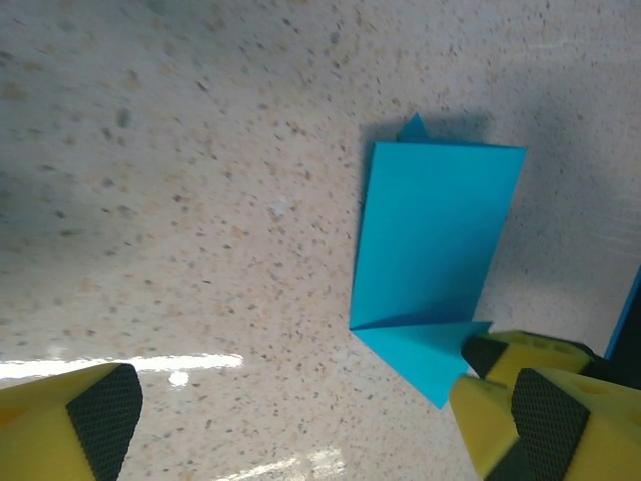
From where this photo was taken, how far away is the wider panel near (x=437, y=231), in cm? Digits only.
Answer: 20.5
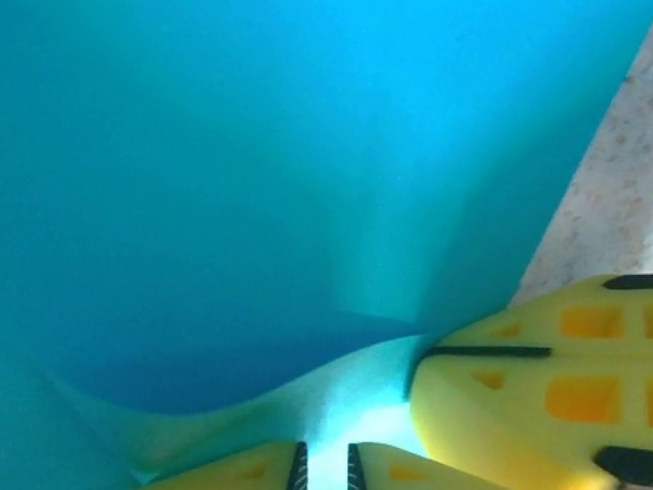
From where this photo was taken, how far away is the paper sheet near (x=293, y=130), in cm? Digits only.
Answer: 6.8
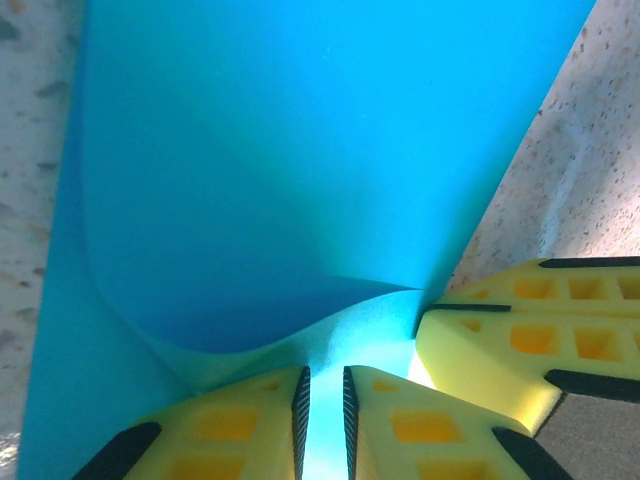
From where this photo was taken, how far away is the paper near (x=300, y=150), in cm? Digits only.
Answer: 6.5
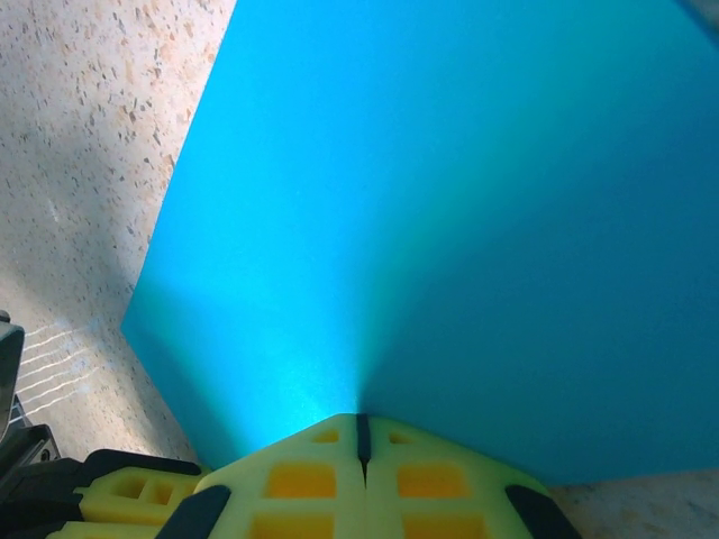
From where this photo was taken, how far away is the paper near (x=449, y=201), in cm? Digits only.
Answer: 6.3
